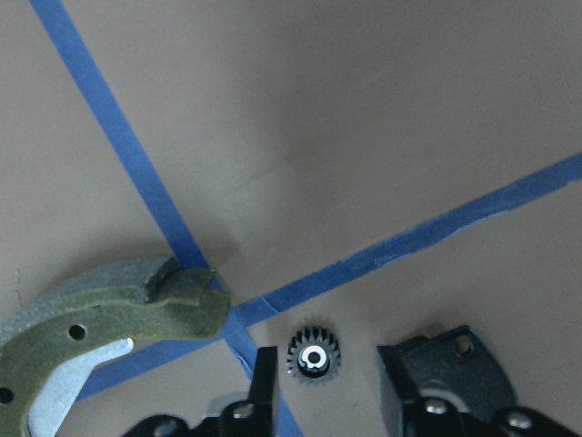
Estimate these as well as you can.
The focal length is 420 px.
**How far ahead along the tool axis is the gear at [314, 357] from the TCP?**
12 millimeters

